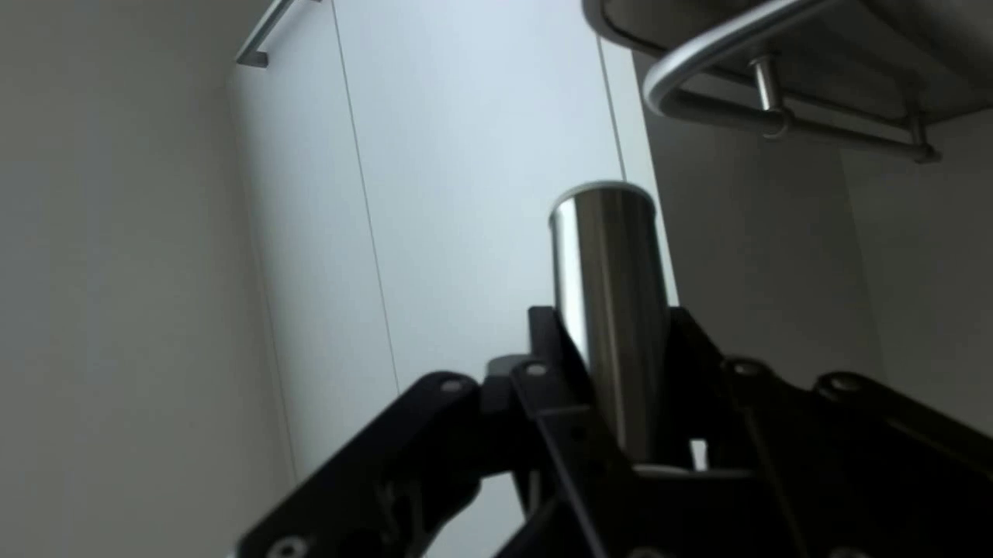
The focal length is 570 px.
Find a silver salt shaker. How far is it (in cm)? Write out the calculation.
Location: (608, 256)
Edges: (564, 330), (668, 314)
Span in the image = √((668 - 564)² + (330 - 314)²) = 105 px
Real span ≈ 2.8 cm
Distance from the camera = focal length × real span / span in the image = 570 × 2.8 / 105 = 15.2 cm
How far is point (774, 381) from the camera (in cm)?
12.3
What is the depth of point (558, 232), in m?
0.163
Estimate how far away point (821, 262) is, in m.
0.472
